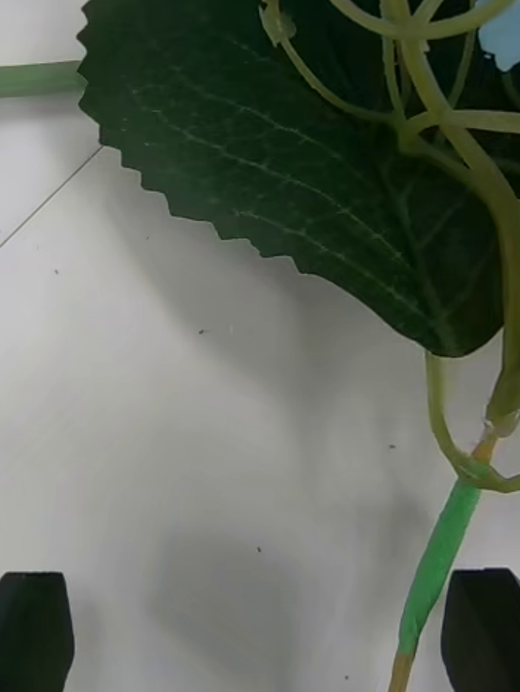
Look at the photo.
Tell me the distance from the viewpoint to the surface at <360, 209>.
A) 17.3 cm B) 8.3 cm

B

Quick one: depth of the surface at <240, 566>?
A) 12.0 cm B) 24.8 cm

A

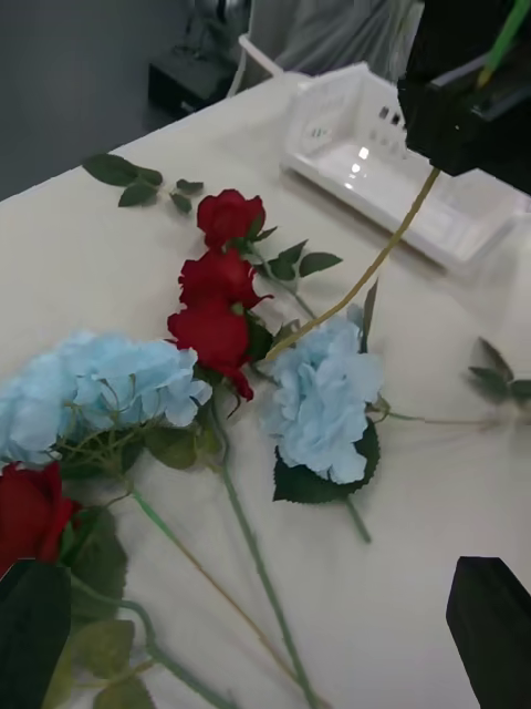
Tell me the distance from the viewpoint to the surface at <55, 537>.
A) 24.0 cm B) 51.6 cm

A

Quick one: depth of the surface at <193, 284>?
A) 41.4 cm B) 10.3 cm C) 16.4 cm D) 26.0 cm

A

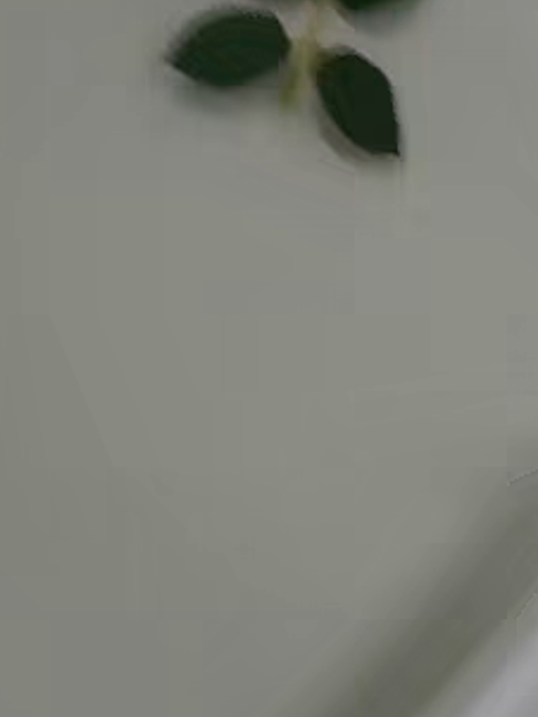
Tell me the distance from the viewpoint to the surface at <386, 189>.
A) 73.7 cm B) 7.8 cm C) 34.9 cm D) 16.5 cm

C

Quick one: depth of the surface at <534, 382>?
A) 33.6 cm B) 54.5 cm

A

